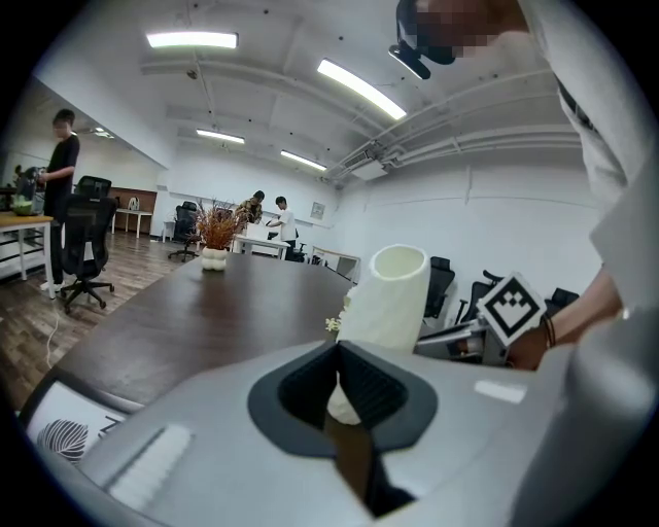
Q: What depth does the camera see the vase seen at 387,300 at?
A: about 0.11m
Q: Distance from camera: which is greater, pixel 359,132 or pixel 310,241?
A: pixel 310,241
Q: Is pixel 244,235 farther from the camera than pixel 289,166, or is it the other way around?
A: pixel 289,166
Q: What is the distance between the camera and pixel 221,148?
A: about 3.32m
